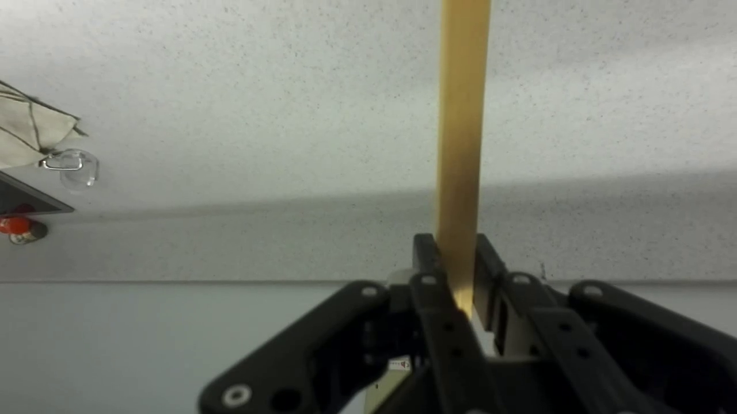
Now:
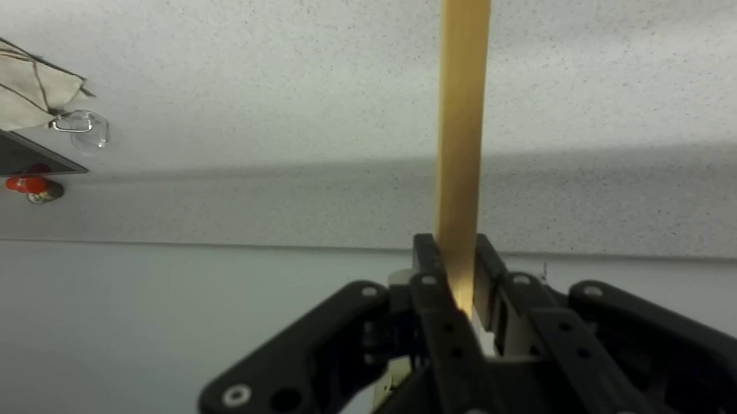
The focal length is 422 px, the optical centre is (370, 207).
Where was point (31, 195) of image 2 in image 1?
[13, 236]
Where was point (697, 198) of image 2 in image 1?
[665, 224]
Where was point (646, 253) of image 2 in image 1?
[621, 278]
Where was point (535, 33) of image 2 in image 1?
[504, 72]
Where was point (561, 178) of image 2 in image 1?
[537, 208]
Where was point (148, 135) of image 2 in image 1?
[137, 173]
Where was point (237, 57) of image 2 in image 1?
[228, 97]
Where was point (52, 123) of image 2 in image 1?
[42, 162]
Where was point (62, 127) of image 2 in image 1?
[52, 165]
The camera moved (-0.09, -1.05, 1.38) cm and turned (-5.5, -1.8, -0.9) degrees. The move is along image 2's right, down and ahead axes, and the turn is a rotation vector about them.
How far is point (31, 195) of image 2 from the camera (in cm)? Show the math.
Match in image 1: (13, 236)
Lens distortion: small
Without the rotation = (13, 236) rotated by (5.5, 1.8, 0.9) degrees = (36, 190)
Disparity in x = 36 - 31 = 5 px, too small to triangulate
Estimated depth ≈ 76.0 cm
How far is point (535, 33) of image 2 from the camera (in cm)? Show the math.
Match in image 1: (504, 72)
Lens distortion: small
Without the rotation = (504, 72) rotated by (5.5, 1.8, 0.9) degrees = (527, 26)
Disparity in x = 527 - 535 = -8 px, too small to triangulate
Estimated depth ≈ 30.6 cm
